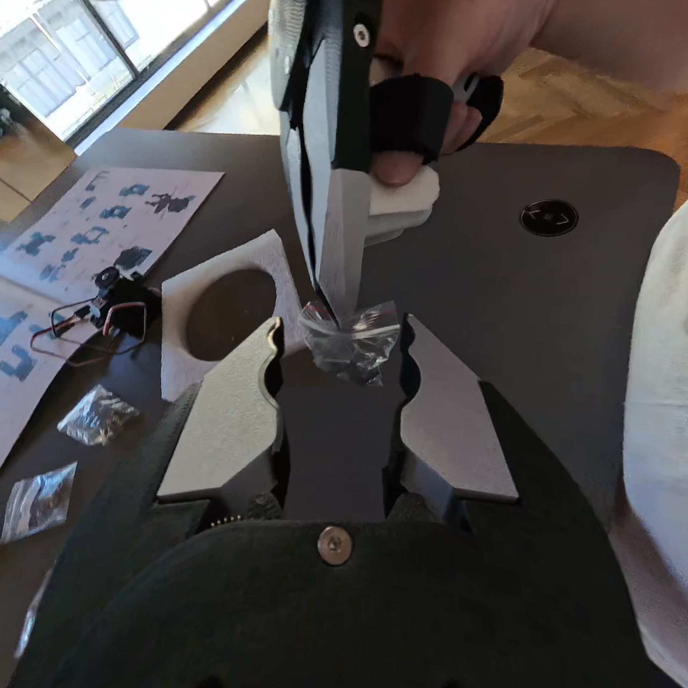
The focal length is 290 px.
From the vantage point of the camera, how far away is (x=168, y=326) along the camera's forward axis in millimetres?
239

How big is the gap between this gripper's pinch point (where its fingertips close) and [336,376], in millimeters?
56

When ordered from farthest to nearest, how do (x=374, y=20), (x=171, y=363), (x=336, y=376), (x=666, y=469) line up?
(x=171, y=363), (x=336, y=376), (x=666, y=469), (x=374, y=20)

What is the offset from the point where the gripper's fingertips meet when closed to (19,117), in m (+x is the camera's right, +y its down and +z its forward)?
(-2.083, -1.443, 1.703)

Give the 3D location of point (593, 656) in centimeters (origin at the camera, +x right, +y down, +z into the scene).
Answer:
(3.4, 4.2, 3.9)

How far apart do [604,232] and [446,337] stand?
0.407 ft

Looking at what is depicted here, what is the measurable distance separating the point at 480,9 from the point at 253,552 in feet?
0.590

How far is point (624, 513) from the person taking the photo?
0.129 meters

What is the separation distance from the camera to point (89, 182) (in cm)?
42.9

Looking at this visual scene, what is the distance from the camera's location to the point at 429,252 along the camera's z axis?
8.57 inches

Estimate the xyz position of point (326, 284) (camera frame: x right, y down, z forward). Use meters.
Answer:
(-0.007, -0.026, 0.125)

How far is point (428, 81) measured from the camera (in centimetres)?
10.2

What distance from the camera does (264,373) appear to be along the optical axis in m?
0.096

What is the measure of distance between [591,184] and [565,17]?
109mm

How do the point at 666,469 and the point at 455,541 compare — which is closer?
the point at 455,541

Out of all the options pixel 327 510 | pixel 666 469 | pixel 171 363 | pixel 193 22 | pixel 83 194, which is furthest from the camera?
pixel 193 22

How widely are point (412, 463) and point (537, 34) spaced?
20.7 centimetres

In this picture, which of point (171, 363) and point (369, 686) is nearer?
point (369, 686)

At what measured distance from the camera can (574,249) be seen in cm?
18.9

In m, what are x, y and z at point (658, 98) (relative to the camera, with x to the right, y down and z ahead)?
(1.674, -1.307, 1.535)

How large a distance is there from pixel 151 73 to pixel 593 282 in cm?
430.7

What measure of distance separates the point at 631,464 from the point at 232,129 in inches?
134.77

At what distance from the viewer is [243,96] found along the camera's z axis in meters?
2.875

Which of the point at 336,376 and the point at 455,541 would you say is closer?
the point at 455,541

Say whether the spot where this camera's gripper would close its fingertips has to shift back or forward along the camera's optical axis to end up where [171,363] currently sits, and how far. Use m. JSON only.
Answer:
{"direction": "forward", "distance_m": 0.067}

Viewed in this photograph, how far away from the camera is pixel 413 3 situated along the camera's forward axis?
0.362ft

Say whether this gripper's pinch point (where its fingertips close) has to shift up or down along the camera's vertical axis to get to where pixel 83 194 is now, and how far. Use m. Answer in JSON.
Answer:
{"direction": "up", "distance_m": 0.203}
